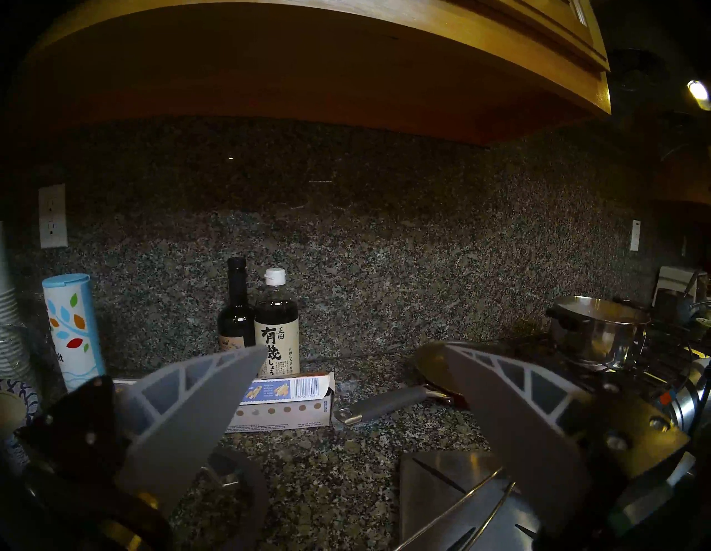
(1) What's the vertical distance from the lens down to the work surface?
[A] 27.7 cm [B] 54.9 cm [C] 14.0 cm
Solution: [A] 27.7 cm
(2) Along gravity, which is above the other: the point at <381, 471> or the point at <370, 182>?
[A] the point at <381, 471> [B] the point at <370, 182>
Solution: [B] the point at <370, 182>
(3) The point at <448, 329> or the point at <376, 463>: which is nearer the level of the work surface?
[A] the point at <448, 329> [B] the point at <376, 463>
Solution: [B] the point at <376, 463>
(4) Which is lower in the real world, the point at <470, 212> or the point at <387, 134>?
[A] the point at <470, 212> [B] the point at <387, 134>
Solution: [A] the point at <470, 212>
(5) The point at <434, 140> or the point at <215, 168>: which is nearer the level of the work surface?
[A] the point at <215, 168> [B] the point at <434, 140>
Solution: [A] the point at <215, 168>
